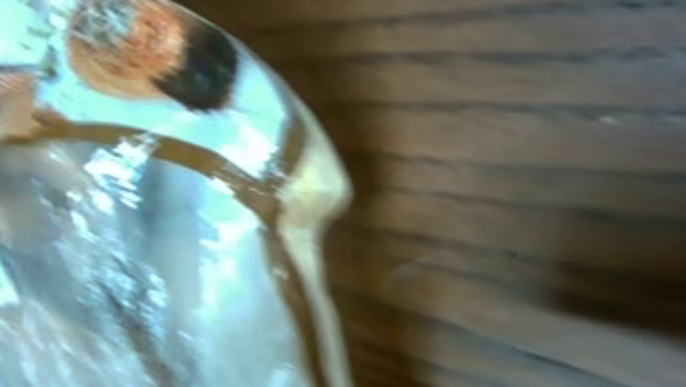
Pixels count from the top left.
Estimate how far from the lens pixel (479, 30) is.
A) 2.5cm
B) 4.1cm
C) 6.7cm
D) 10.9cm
D) 10.9cm
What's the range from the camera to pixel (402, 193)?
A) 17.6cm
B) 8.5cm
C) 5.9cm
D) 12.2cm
D) 12.2cm
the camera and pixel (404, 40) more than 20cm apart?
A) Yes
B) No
B) No
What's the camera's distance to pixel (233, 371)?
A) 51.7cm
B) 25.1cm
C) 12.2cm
C) 12.2cm
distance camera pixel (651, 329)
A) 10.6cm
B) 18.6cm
A) 10.6cm
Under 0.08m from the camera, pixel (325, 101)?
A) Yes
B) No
B) No
